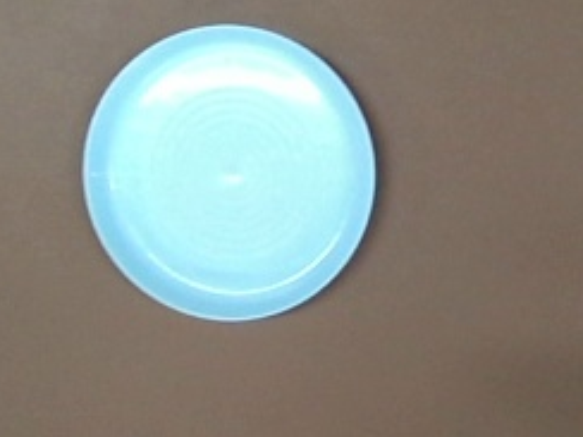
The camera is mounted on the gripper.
Would you mind estimating how wide the light blue plate is?
I'd estimate 0.184 metres.
